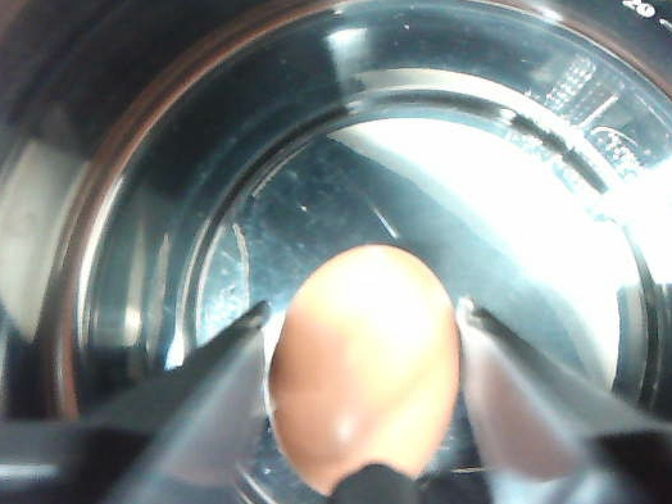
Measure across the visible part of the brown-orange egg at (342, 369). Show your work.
Actual size ~ 4.0 cm
Endpoints: (267, 385), (460, 346)
Size in pixels = sqrt((460 - 267)**2 + (385 - 346)**2) = 197 px
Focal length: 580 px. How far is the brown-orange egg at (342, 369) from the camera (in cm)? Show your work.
Distance = focal length * actual size / size in pixels = 580 * 4.0 / 197 = 11.8 cm
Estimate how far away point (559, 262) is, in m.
0.18
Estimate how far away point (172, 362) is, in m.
0.17
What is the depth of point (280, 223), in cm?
18.5
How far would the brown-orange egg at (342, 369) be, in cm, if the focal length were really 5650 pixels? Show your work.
Distance = focal length * actual size / size in pixels = 5650 * 4.0 / 197 = 114.7 cm
